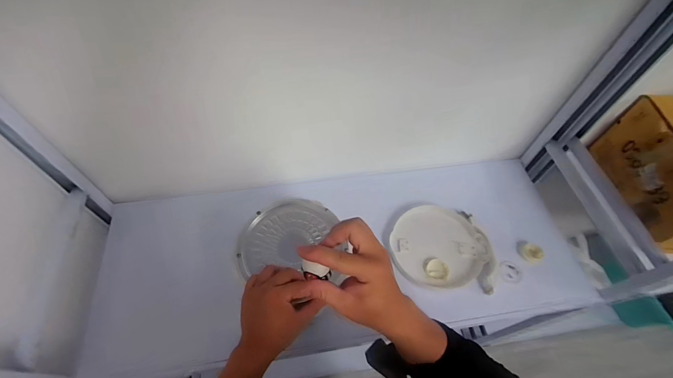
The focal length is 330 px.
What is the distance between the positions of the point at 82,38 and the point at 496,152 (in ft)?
3.230

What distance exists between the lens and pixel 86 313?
68.0 cm

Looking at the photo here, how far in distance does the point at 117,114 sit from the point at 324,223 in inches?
19.11

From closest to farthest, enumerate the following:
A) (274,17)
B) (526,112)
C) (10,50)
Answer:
(10,50), (274,17), (526,112)

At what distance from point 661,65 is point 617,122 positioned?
489 millimetres

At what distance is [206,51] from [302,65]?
0.684 ft

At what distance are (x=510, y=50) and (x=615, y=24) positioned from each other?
19.8 centimetres

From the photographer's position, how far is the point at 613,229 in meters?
0.721

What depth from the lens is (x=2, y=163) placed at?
22.44 inches

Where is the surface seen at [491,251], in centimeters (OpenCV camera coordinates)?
(35.2, 14.3, 75.0)

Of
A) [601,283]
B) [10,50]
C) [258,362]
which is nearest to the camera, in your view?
[258,362]

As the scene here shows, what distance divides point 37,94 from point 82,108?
2.76 inches

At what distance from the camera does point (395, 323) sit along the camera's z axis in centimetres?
36.4

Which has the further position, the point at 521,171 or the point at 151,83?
the point at 521,171

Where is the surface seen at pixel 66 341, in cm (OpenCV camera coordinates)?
(-53.4, 30.3, 63.7)

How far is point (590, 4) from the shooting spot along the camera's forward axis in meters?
0.643

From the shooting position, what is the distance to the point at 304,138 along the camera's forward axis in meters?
0.796

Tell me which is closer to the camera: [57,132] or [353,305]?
[353,305]

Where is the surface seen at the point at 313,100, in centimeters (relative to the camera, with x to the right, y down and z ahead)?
(-5.4, -21.0, 77.2)

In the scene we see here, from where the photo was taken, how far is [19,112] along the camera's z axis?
55.5 centimetres

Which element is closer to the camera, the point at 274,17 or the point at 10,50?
the point at 10,50

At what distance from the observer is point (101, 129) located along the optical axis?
65.7 cm

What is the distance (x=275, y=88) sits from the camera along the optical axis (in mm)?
757
